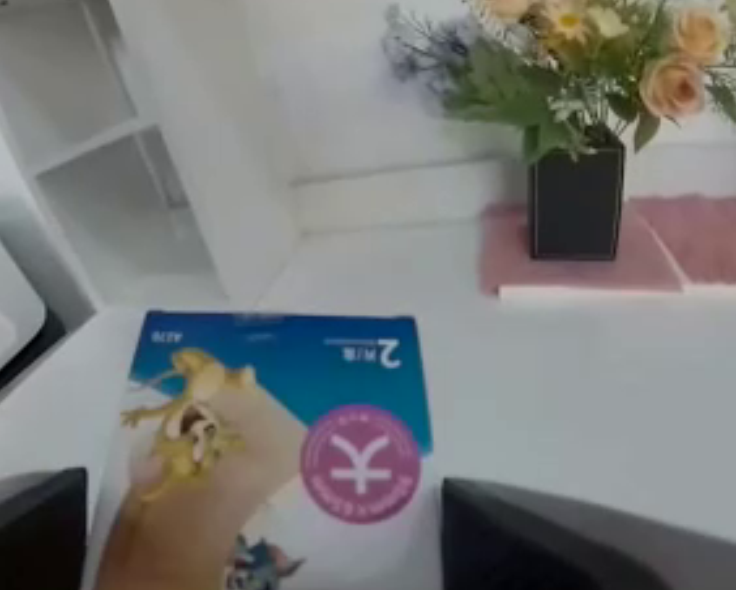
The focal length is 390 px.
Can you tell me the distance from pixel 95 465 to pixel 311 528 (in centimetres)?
32.7

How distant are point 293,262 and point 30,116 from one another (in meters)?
0.443

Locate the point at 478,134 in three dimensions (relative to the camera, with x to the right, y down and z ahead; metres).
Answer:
(0.154, -0.212, 0.516)

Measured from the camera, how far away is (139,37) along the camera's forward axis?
0.956 feet

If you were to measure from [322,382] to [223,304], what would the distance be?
0.420 meters

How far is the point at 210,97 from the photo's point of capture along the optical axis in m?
0.399

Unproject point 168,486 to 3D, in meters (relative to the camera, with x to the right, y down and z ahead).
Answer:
(-0.048, 0.049, 0.084)

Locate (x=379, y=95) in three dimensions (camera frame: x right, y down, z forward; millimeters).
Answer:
(24, -271, 512)

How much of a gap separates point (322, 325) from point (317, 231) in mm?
537

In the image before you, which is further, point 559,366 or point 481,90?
point 481,90

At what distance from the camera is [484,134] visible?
51.4cm

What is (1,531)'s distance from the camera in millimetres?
43

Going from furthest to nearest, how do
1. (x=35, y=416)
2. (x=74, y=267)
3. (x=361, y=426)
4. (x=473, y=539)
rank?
(x=74, y=267)
(x=35, y=416)
(x=361, y=426)
(x=473, y=539)

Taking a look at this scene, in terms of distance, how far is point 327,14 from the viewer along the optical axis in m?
0.460

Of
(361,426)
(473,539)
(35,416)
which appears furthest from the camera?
(35,416)

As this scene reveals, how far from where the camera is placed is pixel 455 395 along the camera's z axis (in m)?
0.319

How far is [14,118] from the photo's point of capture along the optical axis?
0.367m

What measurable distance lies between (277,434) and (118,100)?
71.1 cm

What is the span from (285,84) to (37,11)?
40.4 centimetres

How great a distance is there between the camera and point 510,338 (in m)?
0.362

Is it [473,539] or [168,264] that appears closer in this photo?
[473,539]

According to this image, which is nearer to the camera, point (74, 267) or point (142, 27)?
point (142, 27)

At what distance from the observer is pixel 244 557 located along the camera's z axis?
7.9cm
